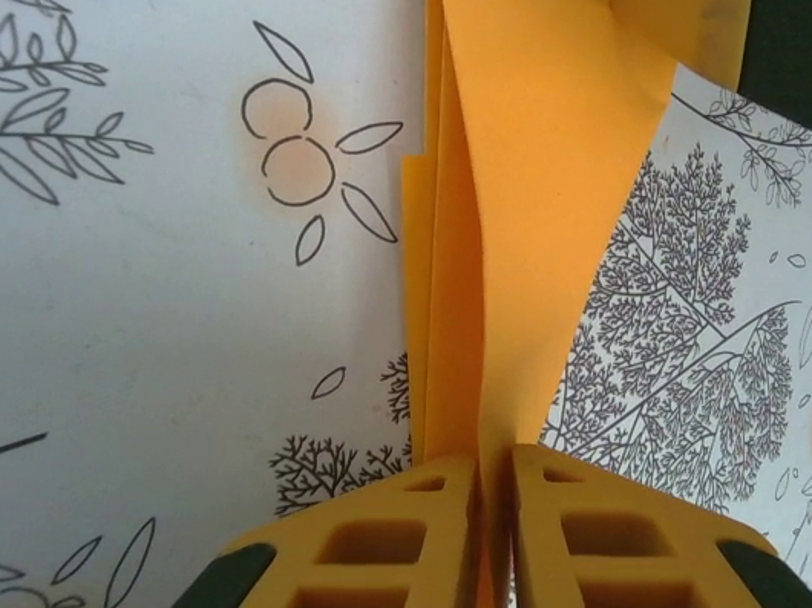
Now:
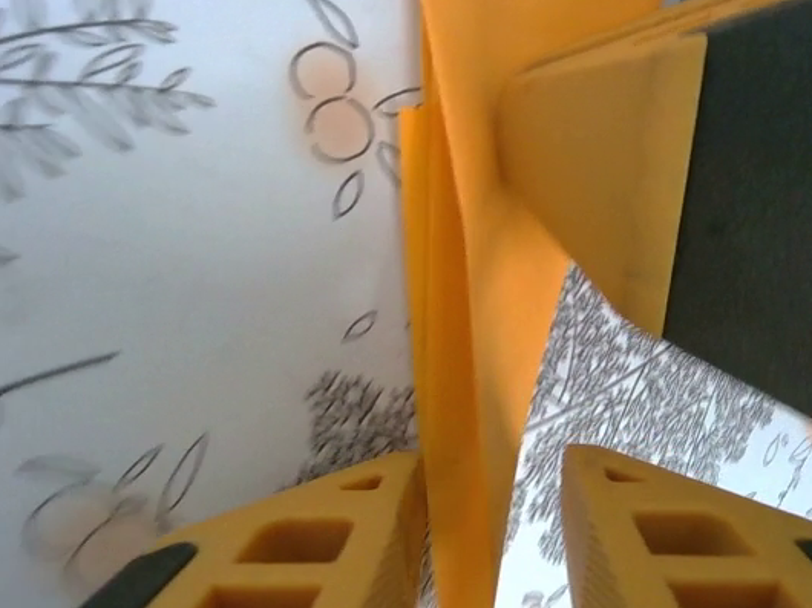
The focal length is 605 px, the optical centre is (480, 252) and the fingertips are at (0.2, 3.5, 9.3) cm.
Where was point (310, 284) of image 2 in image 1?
[269, 341]
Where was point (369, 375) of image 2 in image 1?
[341, 438]
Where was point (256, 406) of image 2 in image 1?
[212, 481]
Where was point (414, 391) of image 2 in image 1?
[392, 450]
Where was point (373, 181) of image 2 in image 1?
[336, 225]
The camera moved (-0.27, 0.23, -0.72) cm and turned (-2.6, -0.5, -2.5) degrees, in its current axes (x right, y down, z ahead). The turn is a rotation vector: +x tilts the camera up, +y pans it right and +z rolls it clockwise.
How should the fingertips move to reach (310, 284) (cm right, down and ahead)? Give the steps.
In image 1: (269, 341)
Lens distortion: small
Without the rotation = (269, 341) rotated by (2.6, 0.5, 2.5) degrees = (273, 304)
Shift in x = 273 − 310 = -37 px
Pixels from centre = 273 − 480 = -207 px
Depth = (focal length × move right − pixels from centre × move ahead) / shift = (605 × (-0.27) − (-207) × (-0.72)) / (-37) = (-163.35 − 149.04) / (-37) = -312.39 / (-37) = 8.4 cm
Right of the camera = (x − centre x) × depth / focal length = (310 − 480) × 8.4 / 605 = -2.4 cm
Down from the camera = (y − centre y) × depth / focal length = (284 − 252) × 8.4 / 605 = 0.4 cm
Offset = (right, down, depth) − fingertips = (-2.4, 0.4, 8.4) − (0.2, 3.5, 9.3) = (-2.6, -3.1, -0.9) cm
Between the fingers? no
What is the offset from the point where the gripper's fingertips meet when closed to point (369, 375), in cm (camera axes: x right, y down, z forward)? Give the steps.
In image 1: (341, 438)
Lens distortion: small
Without the rotation = (341, 438) rotated by (2.6, 0.5, 2.5) degrees = (341, 402)
Shift in x = 341 − 369 = -28 px
Pixels from centre = 341 − 480 = -139 px
Depth = (focal length × move right − pixels from centre × move ahead) / shift = (605 × (-0.27) − (-139) × (-0.72)) / (-28) = (-163.35 − 100.08) / (-28) = -263.43 / (-28) = 9.4 cm
Right of the camera = (x − centre x) × depth / focal length = (369 − 480) × 9.4 / 605 = -1.7 cm
Down from the camera = (y − centre y) × depth / focal length = (375 − 252) × 9.4 / 605 = 1.9 cm
Offset = (right, down, depth) − fingertips = (-1.7, 1.9, 9.4) − (0.2, 3.5, 9.3) = (-1.9, -1.6, 0.1) cm
Between the fingers? maybe
